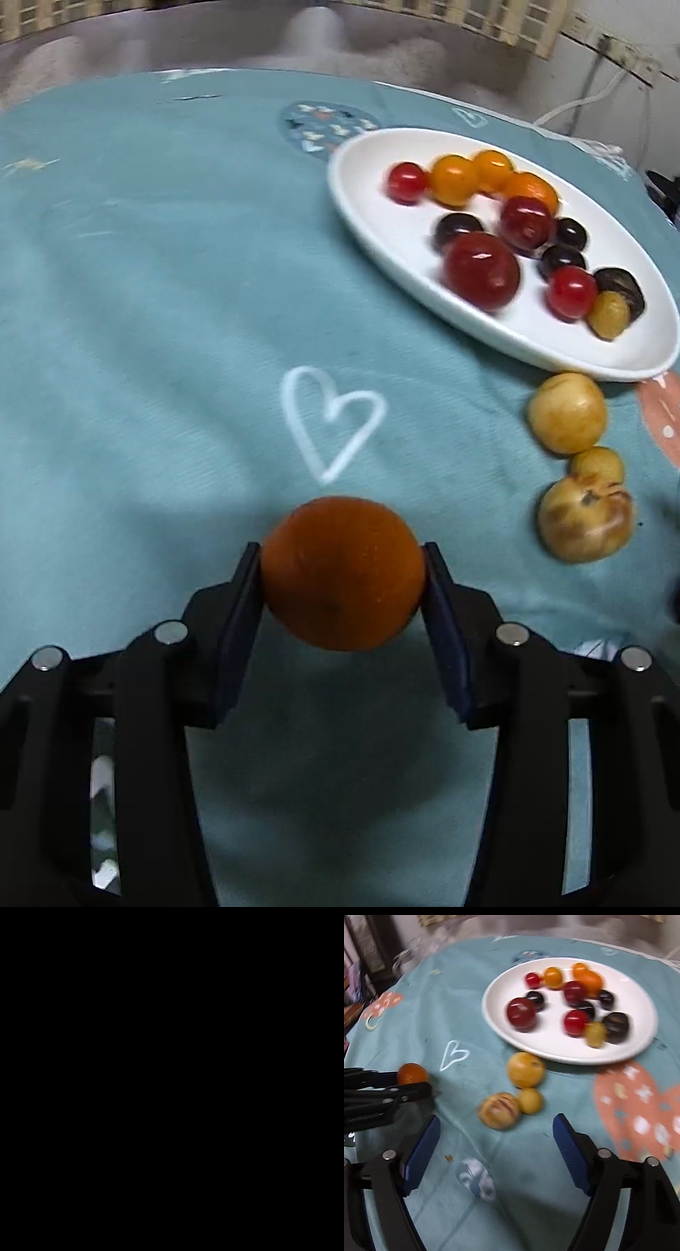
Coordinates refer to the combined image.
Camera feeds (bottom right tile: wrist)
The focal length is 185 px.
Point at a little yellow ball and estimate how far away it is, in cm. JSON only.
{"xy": [530, 1101], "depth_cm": 17.0}
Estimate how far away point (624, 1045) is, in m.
0.184
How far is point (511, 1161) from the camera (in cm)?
15.7
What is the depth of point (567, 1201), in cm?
12.2
